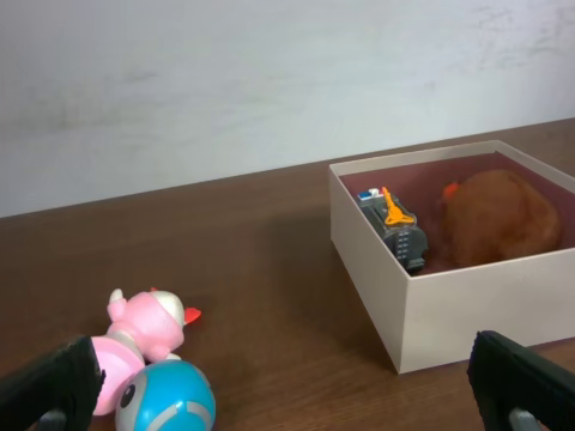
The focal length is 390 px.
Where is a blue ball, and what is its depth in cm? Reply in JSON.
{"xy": [165, 400], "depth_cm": 22.1}
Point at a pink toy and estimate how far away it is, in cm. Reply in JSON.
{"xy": [150, 317], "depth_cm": 30.4}
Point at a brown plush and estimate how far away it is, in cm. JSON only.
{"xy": [501, 222], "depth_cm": 33.1}
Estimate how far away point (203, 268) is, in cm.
42.4
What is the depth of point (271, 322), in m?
0.345
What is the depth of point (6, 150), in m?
0.540
